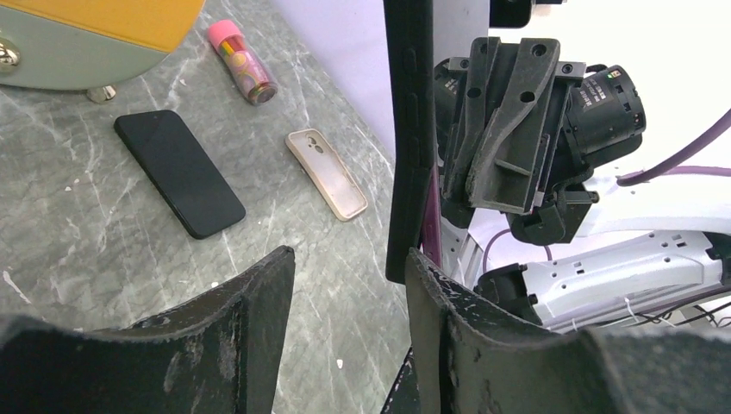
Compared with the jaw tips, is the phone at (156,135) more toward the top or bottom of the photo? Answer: The phone at (156,135) is nearer the top of the photo than the jaw tips.
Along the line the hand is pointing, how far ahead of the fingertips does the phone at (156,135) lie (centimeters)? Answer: The phone at (156,135): 21.9 cm.
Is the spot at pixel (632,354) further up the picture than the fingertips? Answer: No.
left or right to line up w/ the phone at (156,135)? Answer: Left.
